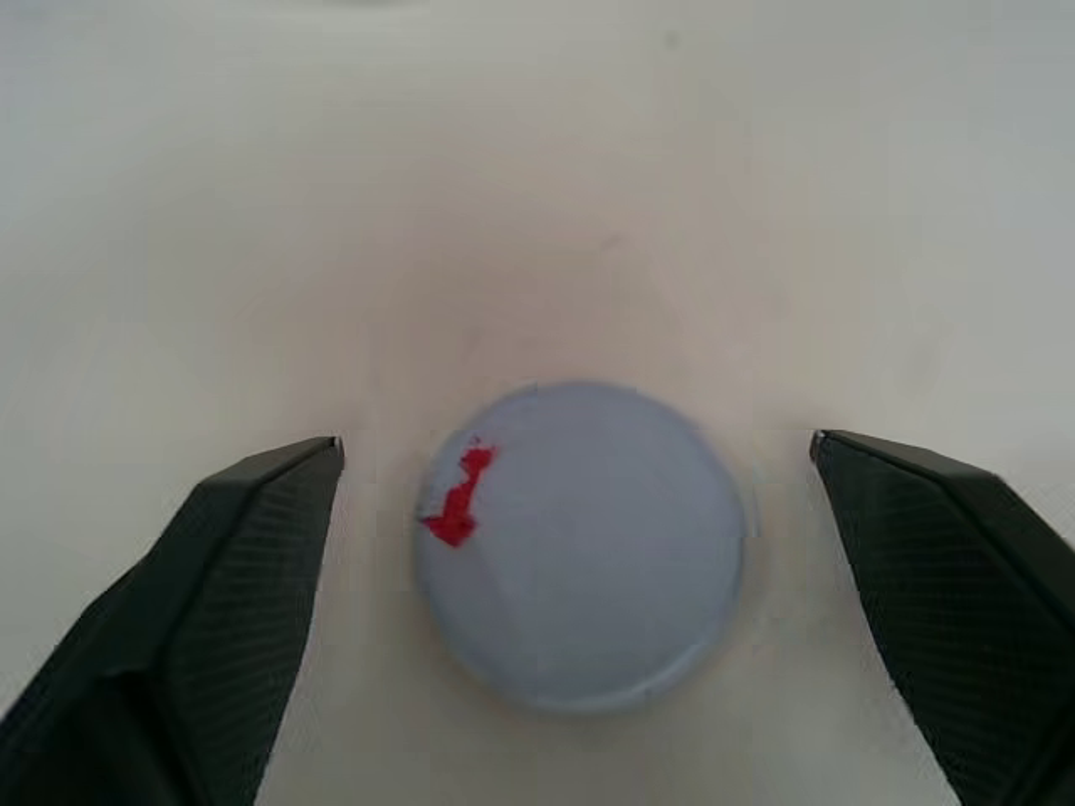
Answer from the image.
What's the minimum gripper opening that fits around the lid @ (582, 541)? About 4.7 centimeters.
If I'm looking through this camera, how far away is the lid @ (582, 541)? About 9.3 centimeters.
